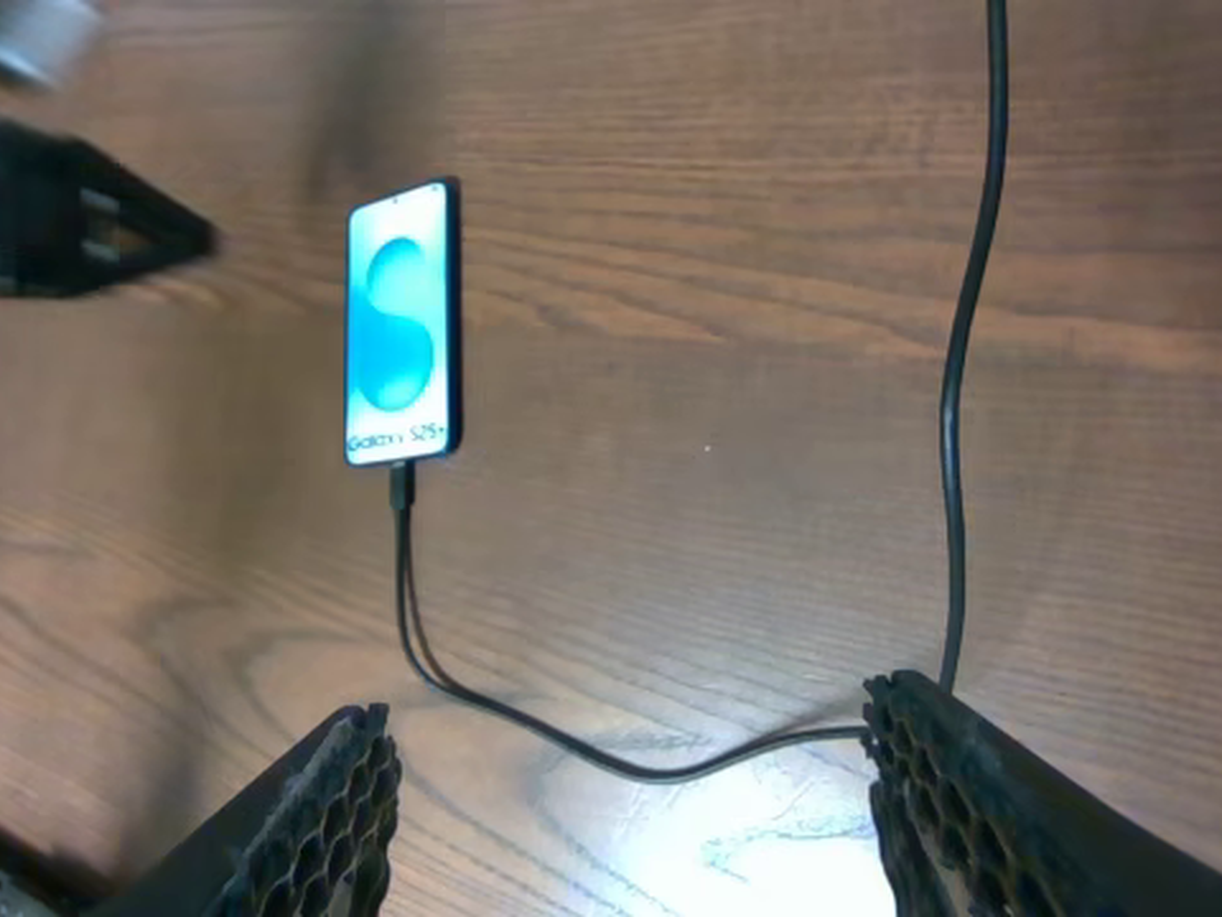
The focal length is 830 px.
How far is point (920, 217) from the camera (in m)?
0.35
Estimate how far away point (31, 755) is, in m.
0.57
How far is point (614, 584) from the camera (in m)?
0.39
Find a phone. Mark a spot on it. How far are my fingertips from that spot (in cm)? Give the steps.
Where the fingertips would meet: pixel (598, 758), depth ≈ 9.5 cm
Phone: pixel (400, 227), depth ≈ 47.1 cm
Forward = object depth - fingertip depth = 47.1 - 9.5 = 37.6 cm
Right of the fingertips ≈ -11.4 cm
Down from the fingertips ≈ -16.4 cm
Distance = sqrt(forward^2 + right^2 + down^2) = sqrt(37.6^2 + (-11.4)^2 + (-16.4)^2) = 42.6 cm
